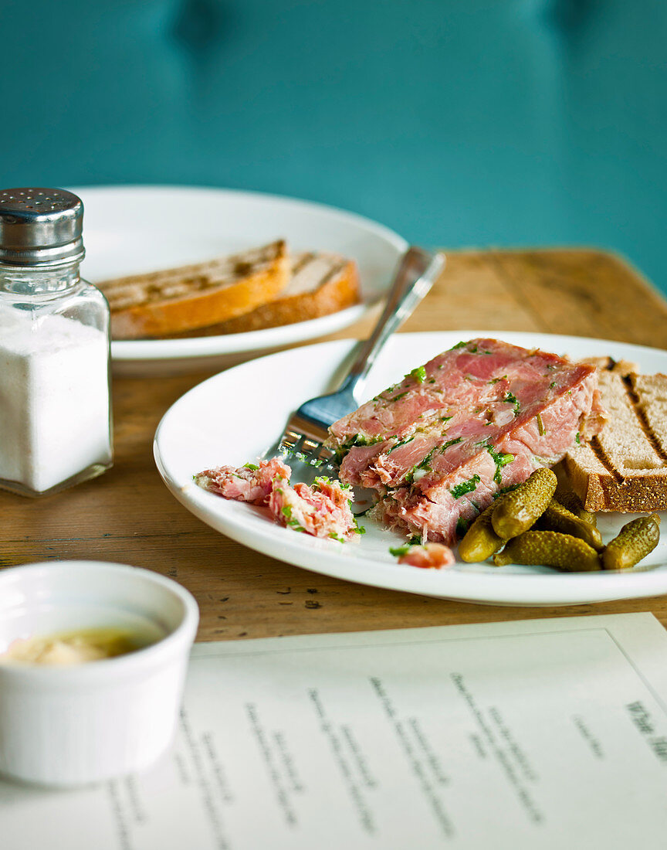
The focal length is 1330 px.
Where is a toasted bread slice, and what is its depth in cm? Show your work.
Location: (300, 295)
Opposite edges: (179, 336), (356, 270)
Apparent span = √((356 − 179)² + (336 − 270)²) = 189 px
True span ≈ 9.5 cm
Depth = focal length × true span ÷ apparent span = 1330 × 9.5 ÷ 189 = 66.9 cm
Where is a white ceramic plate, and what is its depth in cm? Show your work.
Location: (211, 235)
Opposite edges: (86, 253), (395, 263)
Apparent span = √((395 − 86)² + (263 − 253)²) = 309 px
True span ≈ 17.3 cm
Depth = focal length × true span ÷ apparent span = 1330 × 17.3 ÷ 309 = 74.5 cm
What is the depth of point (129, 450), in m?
0.548
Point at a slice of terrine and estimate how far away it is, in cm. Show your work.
Location: (463, 433)
Opposite edges: (346, 482), (593, 372)
Apparent span = √((593 − 346)² + (482 − 372)²) = 270 px
True span ≈ 10.3 cm
Depth = focal length × true span ÷ apparent span = 1330 × 10.3 ÷ 270 = 50.7 cm
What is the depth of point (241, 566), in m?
0.475
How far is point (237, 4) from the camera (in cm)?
90.1
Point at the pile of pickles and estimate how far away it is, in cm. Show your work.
Location: (552, 532)
Opposite edges: (472, 524), (658, 541)
Apparent span = √((658 − 472)² + (541 − 524)²) = 187 px
True span ≈ 6.5 cm
Depth = focal length × true span ÷ apparent span = 1330 × 6.5 ÷ 187 = 46.2 cm
